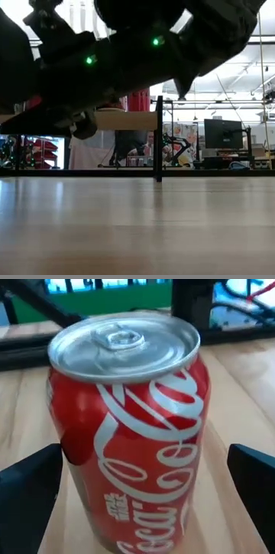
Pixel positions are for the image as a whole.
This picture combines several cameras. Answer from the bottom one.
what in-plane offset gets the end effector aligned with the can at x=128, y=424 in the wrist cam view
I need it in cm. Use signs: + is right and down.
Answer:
[-1.0, -2.6]
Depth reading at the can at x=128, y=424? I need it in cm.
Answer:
7.5
